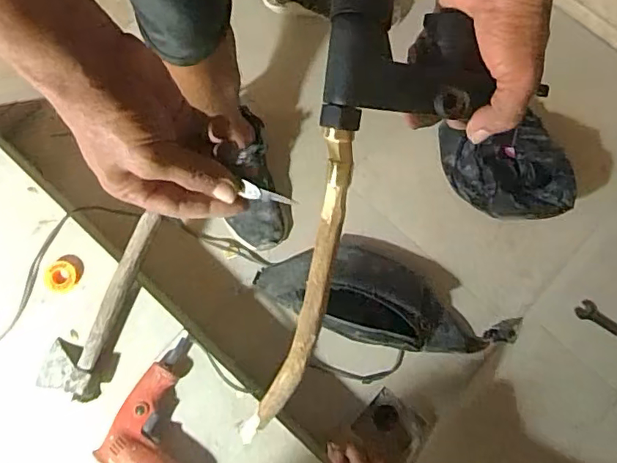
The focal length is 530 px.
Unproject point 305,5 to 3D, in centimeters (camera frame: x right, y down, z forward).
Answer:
(-0.7, -44.9, 106.0)

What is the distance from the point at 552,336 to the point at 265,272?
0.53m

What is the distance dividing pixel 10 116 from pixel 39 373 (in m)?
0.49

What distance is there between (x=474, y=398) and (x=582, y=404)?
6.91 inches

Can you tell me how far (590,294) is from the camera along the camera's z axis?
3.197ft

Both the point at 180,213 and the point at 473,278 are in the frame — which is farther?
the point at 473,278

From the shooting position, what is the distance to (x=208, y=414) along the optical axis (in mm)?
850

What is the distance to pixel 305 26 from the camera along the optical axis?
3.573 ft

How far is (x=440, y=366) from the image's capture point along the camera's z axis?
982 mm

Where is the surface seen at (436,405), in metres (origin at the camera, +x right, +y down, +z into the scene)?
(0.231, 0.314, 0.965)

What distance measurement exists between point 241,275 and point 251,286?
3.1 cm

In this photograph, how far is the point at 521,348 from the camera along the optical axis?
95.5cm

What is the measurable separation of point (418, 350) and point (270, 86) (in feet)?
2.01

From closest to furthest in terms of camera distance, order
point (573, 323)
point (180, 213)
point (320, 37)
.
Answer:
point (180, 213), point (573, 323), point (320, 37)

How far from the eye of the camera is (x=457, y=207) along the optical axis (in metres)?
1.07

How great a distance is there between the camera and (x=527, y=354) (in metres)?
0.95

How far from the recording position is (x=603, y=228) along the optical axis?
3.351ft

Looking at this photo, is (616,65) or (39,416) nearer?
(39,416)

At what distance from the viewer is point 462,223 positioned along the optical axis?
1070 mm

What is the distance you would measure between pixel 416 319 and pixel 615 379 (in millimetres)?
343

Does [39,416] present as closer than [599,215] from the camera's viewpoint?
Yes

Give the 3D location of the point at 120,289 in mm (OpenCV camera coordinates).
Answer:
(-300, 93, 852)

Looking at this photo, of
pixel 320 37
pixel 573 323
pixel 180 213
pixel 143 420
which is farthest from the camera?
pixel 320 37
